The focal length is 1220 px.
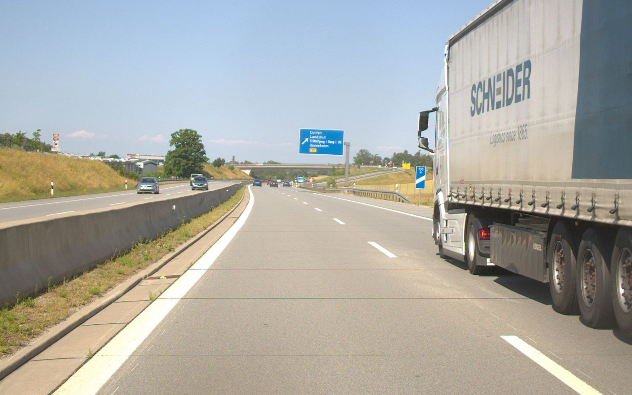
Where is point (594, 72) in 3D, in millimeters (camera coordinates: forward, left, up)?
(12406, -2841, 1266)

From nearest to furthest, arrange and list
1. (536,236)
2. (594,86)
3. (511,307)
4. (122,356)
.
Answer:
(122,356) < (594,86) < (511,307) < (536,236)

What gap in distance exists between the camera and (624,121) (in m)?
11.2

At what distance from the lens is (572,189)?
13.1m

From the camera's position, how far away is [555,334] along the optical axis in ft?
39.6

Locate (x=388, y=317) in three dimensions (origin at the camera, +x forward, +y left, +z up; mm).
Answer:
(13401, -800, -1311)

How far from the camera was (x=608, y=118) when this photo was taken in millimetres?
11829

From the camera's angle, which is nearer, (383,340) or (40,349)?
(40,349)

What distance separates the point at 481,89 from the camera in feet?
63.2

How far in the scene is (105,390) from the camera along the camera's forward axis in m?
8.76

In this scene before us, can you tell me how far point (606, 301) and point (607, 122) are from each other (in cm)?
176

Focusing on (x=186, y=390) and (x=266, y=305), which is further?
(x=266, y=305)

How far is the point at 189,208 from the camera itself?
37599mm

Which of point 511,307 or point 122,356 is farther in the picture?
point 511,307

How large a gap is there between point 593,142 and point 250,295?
5.39m

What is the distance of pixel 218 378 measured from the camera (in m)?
9.25

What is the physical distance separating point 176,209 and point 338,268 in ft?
45.4

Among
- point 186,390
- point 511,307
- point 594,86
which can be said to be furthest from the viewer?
point 511,307

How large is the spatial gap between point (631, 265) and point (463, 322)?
217 centimetres

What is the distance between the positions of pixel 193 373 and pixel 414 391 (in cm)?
183

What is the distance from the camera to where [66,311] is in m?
13.4

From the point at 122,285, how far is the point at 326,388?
332 inches

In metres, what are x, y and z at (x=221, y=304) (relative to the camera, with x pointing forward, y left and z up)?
(14.74, 1.14, -1.29)
